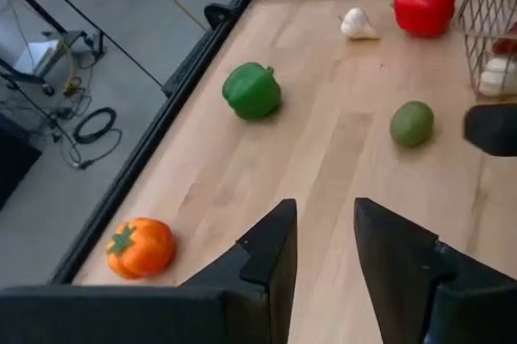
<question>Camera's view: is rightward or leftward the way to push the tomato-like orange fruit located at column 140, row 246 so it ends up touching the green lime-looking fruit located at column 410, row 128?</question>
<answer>rightward</answer>
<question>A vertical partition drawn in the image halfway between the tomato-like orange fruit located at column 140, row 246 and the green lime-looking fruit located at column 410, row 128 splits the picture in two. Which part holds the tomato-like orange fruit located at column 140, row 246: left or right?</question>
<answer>left</answer>
